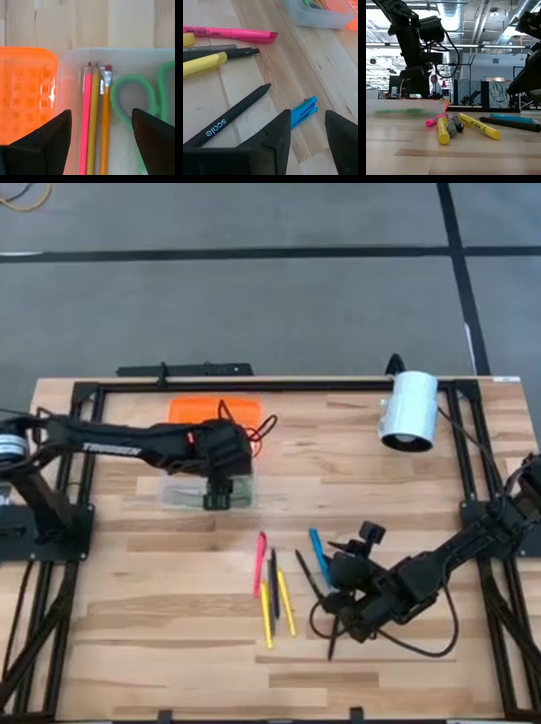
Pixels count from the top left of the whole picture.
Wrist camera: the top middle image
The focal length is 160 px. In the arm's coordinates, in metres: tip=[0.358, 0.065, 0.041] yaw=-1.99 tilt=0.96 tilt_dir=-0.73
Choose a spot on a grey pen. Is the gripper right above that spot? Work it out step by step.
Grey pen: at (191, 50)
Where the gripper would land: (278, 136)
Error right in the image: about -0.098 m
Error up in the image: about 0.071 m
Image right, in the arm's axes = (cos(yaw), sin(yaw)) = (cos(-1.99), sin(-1.99)) = (-0.407, -0.913)
Image up, in the arm's axes = (-sin(yaw), cos(yaw)) = (0.913, -0.407)
Move = error right * image right + error up * image up = -0.098 * (-0.407, -0.913) + 0.071 * (0.913, -0.407) = (0.105, 0.061) m
New position = tip + move = (0.358, 0.065) + (0.105, 0.061) = (0.463, 0.126) m
Length of the move = sqrt(0.105^2 + 0.061^2) = 0.121 m
Lined up (within 0.02 m)? 0.121 >= 0.02, so no
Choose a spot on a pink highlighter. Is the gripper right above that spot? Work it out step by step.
Pink highlighter: at (215, 32)
Where the gripper would land: (278, 136)
Error right in the image: about -0.084 m
Error up in the image: about 0.107 m
Image right, in the arm's axes = (cos(yaw), sin(yaw)) = (cos(-1.99), sin(-1.99)) = (-0.407, -0.913)
Image up, in the arm's axes = (-sin(yaw), cos(yaw)) = (0.913, -0.407)
Move = error right * image right + error up * image up = -0.084 * (-0.407, -0.913) + 0.107 * (0.913, -0.407) = (0.132, 0.033) m
New position = tip + move = (0.358, 0.065) + (0.132, 0.033) = (0.490, 0.098) m
Length of the move = sqrt(0.132^2 + 0.033^2) = 0.136 m
Lined up (within 0.02 m)? 0.136 >= 0.02, so no
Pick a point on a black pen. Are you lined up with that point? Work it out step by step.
Black pen: at (230, 119)
Where the gripper would land: (278, 136)
Error right in the image: about -0.048 m
Error up in the image: about 0.008 m
Image right, in the arm's axes = (cos(yaw), sin(yaw)) = (cos(-1.99), sin(-1.99)) = (-0.407, -0.913)
Image up, in the arm's axes = (-sin(yaw), cos(yaw)) = (0.913, -0.407)
Move = error right * image right + error up * image up = -0.048 * (-0.407, -0.913) + 0.008 * (0.913, -0.407) = (0.027, 0.041) m
New position = tip + move = (0.358, 0.065) + (0.027, 0.041) = (0.385, 0.106) m
Length of the move = sqrt(0.027^2 + 0.041^2) = 0.049 m
Lined up (within 0.02 m)? 0.049 >= 0.02, so no
